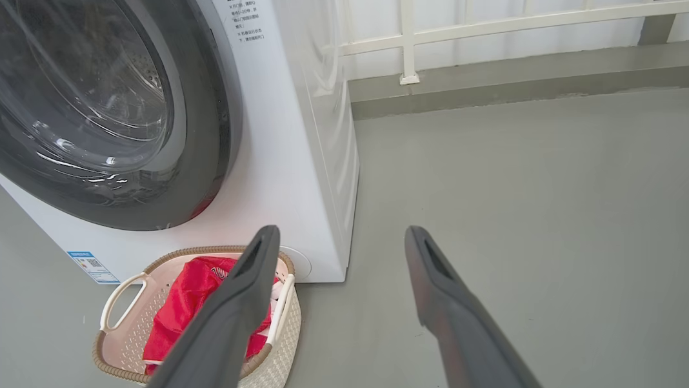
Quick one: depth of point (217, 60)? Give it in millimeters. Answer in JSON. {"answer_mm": 321}
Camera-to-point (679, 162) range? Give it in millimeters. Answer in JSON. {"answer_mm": 719}
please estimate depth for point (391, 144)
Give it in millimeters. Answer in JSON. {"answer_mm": 1013}
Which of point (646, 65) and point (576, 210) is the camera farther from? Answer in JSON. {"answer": "point (646, 65)"}
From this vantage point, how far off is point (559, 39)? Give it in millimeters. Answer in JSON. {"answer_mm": 1188}
